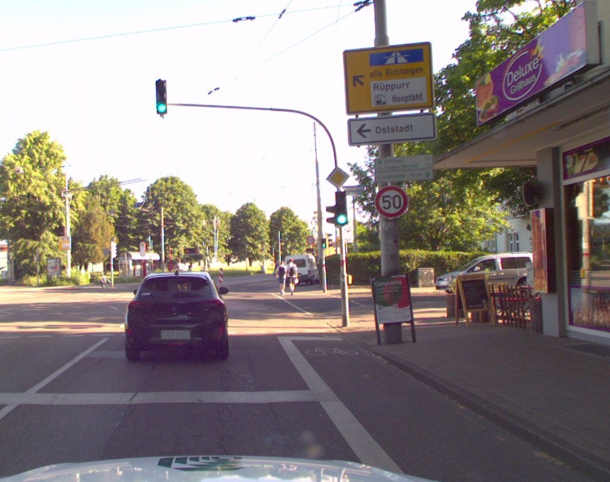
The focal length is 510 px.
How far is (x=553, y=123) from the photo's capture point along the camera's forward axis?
8.21 meters

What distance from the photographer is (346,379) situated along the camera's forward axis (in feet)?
23.0

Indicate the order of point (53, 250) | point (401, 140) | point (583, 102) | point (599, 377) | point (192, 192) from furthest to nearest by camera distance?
1. point (192, 192)
2. point (53, 250)
3. point (401, 140)
4. point (583, 102)
5. point (599, 377)

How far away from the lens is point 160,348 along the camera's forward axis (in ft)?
25.0

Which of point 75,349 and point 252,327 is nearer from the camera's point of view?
point 75,349

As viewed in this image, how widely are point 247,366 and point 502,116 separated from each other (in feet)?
17.4

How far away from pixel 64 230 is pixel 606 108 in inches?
2153

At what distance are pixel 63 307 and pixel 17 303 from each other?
504cm

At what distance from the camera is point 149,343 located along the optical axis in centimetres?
752

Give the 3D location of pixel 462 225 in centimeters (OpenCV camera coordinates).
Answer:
(859, -85, 3259)

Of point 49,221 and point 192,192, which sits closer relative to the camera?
point 49,221

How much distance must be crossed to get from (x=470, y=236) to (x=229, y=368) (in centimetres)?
2869

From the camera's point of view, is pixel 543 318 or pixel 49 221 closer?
pixel 543 318

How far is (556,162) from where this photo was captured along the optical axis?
32.0 feet

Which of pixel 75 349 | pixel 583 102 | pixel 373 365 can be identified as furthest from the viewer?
pixel 75 349

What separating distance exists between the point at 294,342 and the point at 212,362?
8.93 ft

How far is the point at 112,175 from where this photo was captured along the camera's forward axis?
215 ft

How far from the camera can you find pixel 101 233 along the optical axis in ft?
168

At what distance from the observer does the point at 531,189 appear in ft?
32.6

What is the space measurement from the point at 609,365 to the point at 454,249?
1020 inches

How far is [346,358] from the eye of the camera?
28.0 feet

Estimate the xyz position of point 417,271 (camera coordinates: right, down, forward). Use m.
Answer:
(5.74, 1.70, 30.48)

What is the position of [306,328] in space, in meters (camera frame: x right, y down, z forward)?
(-0.10, 2.08, 12.56)
